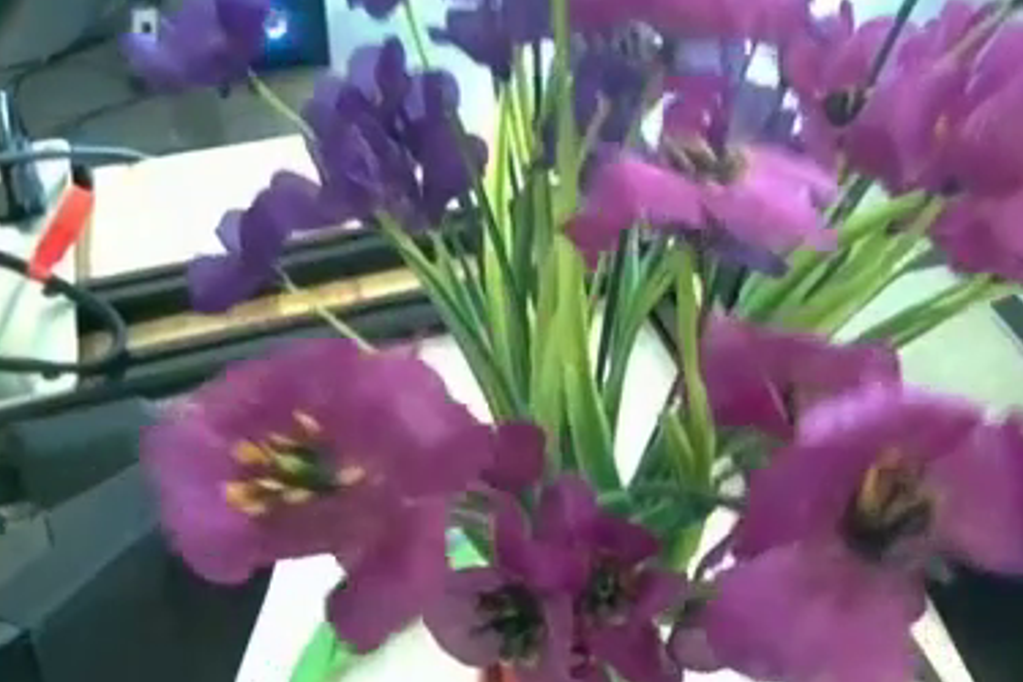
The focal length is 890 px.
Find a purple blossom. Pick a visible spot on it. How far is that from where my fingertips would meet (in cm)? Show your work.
Where the fingertips would meet: pixel (612, 449), depth: about 10.9 cm
Purple blossom: pixel (200, 50), depth: about 16.9 cm
Forward = object depth - fingertip depth = 16.9 - 10.9 = 6.0 cm
Right of the fingertips: about -7.3 cm
Down from the fingertips: about -6.6 cm
Straight-line distance = sqrt(forward^2 + right^2 + down^2) = sqrt(6.0^2 + (-7.3)^2 + (-6.6)^2) = 11.5 cm
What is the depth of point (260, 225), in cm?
18.8
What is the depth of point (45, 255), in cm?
43.5
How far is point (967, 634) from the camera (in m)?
0.09
